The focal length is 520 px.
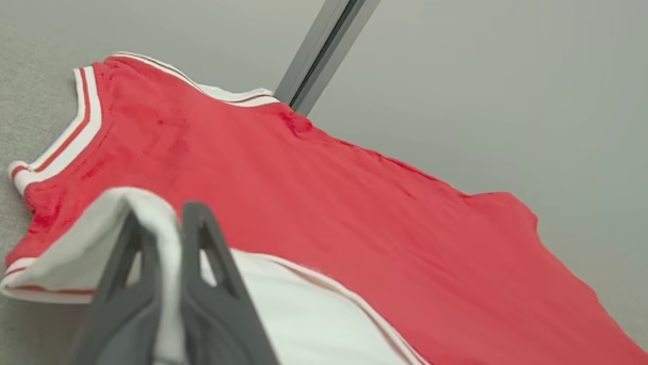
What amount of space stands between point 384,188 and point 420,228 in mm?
40

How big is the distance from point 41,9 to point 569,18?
28.36 inches

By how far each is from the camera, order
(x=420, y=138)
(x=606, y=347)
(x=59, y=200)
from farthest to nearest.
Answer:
(x=420, y=138)
(x=606, y=347)
(x=59, y=200)

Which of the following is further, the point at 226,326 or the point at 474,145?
the point at 474,145

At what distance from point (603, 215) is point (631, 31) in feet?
1.088

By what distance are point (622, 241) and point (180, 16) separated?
2.844ft

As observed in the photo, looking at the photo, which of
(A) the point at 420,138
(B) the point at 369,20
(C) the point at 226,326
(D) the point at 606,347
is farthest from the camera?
(A) the point at 420,138

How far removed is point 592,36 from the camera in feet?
2.716

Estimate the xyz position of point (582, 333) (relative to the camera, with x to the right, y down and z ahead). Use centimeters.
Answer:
(16.7, 10.0, 39.5)

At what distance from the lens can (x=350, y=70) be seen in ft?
2.585

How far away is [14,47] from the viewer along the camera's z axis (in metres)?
0.329

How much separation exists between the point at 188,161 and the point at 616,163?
0.862 m

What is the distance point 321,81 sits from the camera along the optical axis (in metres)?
0.788

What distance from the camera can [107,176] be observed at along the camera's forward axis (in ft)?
0.814

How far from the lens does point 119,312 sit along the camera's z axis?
0.072 m

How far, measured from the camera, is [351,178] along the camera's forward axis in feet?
1.306

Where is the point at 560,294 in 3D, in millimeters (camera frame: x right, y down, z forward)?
(166, 81, 429)

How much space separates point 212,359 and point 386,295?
0.746 ft

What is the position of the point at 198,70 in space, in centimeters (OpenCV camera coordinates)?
(-17.6, -16.1, 73.0)

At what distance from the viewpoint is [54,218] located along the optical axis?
0.208 m

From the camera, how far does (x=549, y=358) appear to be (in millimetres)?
348

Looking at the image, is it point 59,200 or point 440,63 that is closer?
point 59,200

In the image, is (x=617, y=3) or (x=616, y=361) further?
(x=617, y=3)
